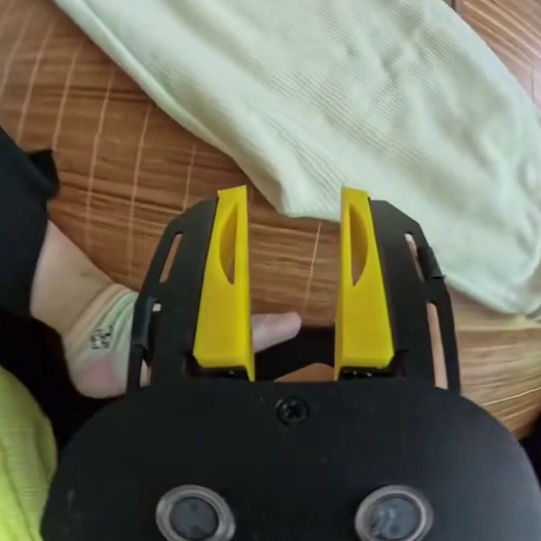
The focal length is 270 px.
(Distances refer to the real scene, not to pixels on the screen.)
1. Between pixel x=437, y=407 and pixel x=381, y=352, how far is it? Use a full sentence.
The estimated distance from pixel x=437, y=407 to pixel x=381, y=352 is 2.0 cm.
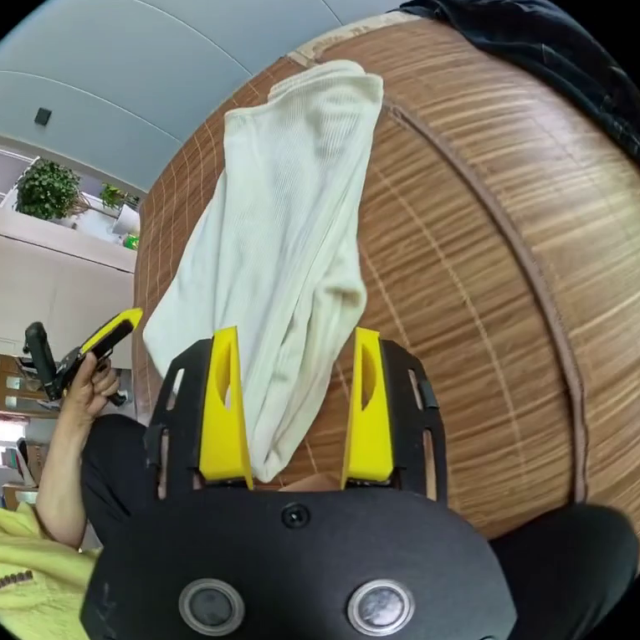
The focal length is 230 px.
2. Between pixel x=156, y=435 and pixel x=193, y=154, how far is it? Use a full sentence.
The estimated distance from pixel x=156, y=435 to pixel x=193, y=154 is 67.5 cm.
